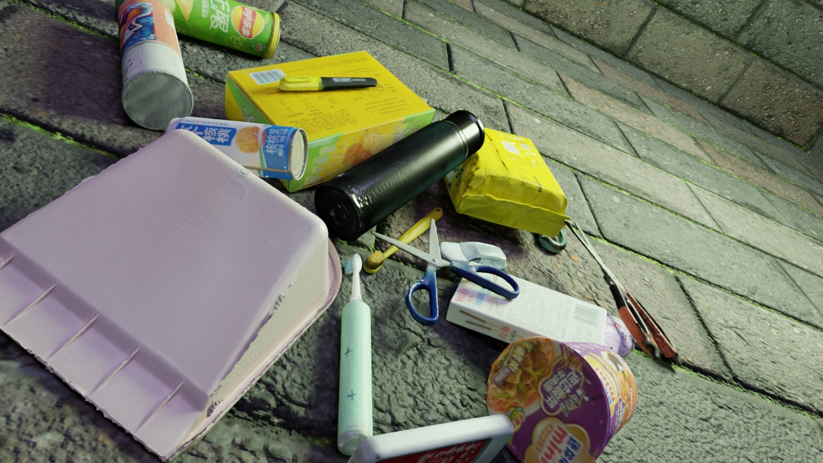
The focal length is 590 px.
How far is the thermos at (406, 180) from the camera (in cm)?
69.7
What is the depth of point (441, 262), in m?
0.610
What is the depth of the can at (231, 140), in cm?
60.0
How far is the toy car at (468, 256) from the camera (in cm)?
68.9
